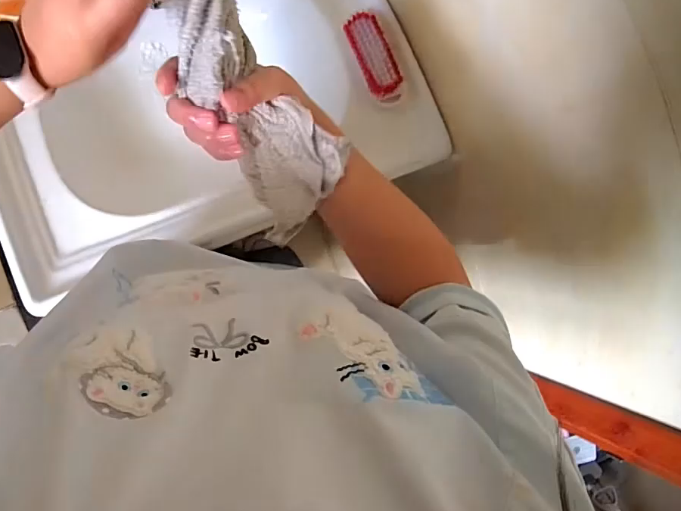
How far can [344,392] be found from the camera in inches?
8.88

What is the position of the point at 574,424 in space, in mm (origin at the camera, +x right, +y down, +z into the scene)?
(346, 226, 565)

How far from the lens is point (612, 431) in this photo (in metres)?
0.500

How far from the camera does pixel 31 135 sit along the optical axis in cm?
49.5

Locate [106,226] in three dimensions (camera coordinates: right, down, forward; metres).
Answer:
(-0.291, -0.038, 0.529)

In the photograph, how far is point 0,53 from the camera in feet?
0.658

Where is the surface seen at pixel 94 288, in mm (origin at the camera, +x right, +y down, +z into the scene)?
(-188, 26, 321)

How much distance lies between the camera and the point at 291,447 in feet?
0.640

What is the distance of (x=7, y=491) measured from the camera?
133mm

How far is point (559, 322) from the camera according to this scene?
566 mm

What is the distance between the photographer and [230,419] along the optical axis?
0.669 ft

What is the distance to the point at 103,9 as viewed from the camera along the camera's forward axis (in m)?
0.189
